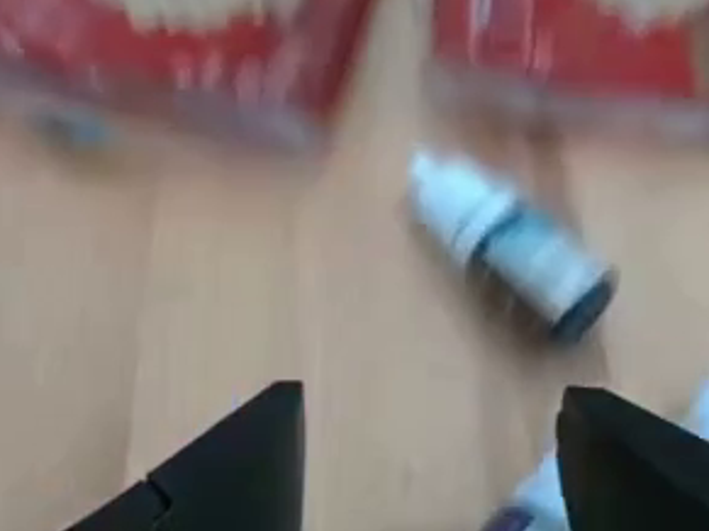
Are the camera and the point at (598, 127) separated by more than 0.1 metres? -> Yes.
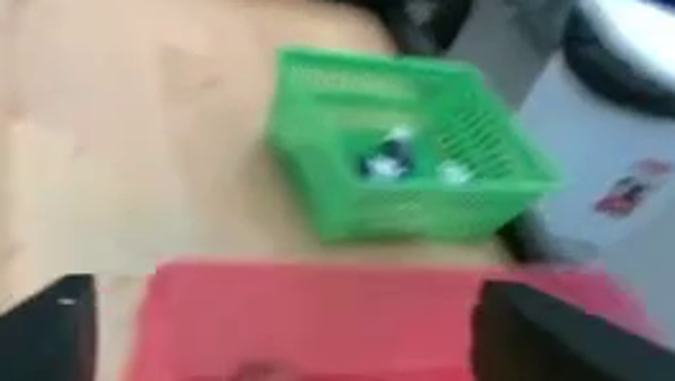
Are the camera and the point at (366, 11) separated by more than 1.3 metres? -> No.
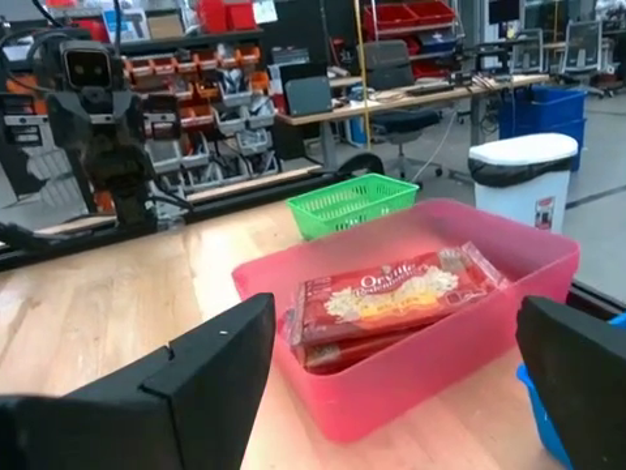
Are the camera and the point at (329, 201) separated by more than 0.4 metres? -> Yes.
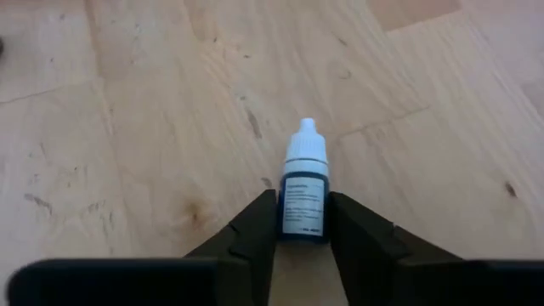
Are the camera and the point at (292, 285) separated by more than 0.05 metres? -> Yes.
